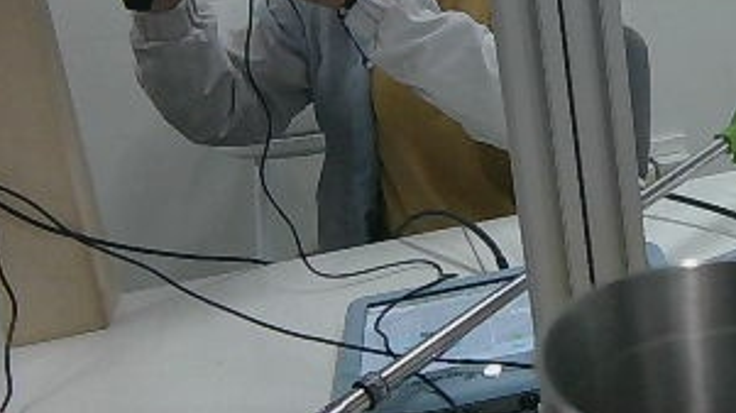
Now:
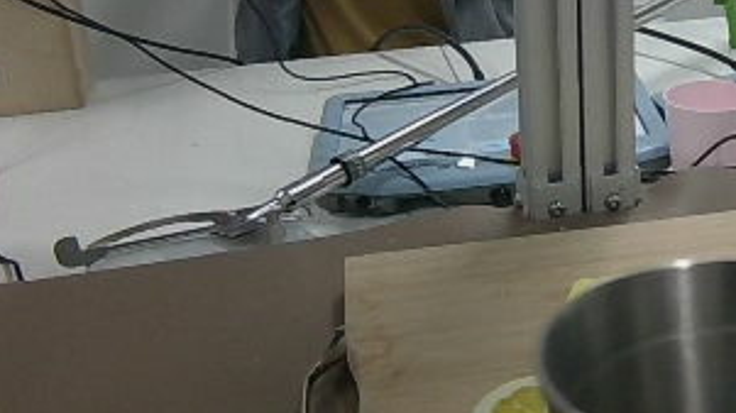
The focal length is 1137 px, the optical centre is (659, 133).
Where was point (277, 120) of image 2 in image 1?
[296, 338]
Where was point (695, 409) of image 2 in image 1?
moved
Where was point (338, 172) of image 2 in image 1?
[361, 397]
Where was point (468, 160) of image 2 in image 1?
[494, 367]
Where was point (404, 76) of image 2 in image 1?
[431, 266]
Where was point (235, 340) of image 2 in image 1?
out of view
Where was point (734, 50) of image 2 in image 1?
out of view
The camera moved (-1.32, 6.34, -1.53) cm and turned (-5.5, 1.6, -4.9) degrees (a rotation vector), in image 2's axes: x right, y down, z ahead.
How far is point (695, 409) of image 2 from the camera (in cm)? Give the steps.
Match in image 1: it moved, so can't triangulate
Depth by eye ≈ 17.3 cm
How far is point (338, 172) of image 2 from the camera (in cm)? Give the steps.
Match in image 1: (361, 397)
Lens distortion: small
Without the rotation = (361, 397) rotated by (5.5, -1.6, 4.9) degrees = (315, 259)
Parallax in y = 259 - 172 = 87 px
Pixels from centre = 259 - 133 = 126 px
Depth = (focal length × move down - pixels from centre × move ahead) / parallax = (1137 × 6.34 - 126 × (-1.53)) / 87 = (7208.58 - (-192.78)) / 87 = 7401.36 / 87 = 85.1 cm
